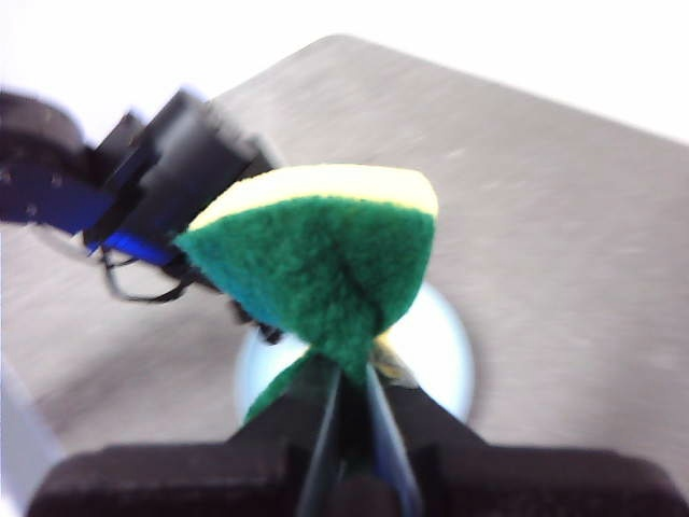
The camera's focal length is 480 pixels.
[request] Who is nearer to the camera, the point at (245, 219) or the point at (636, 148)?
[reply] Looks like the point at (245, 219).
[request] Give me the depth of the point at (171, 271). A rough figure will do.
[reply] Depth: 371 mm.
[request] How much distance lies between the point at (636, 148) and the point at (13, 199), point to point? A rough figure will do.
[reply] About 699 mm, straight-line.
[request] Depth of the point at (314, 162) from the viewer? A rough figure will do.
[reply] Looks like 721 mm.
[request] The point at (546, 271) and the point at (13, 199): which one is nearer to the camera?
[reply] Pretty sure it's the point at (13, 199).
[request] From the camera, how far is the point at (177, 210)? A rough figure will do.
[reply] The point at (177, 210) sits about 320 mm away.
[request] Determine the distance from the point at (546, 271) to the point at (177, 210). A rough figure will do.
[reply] Somewhere around 399 mm.
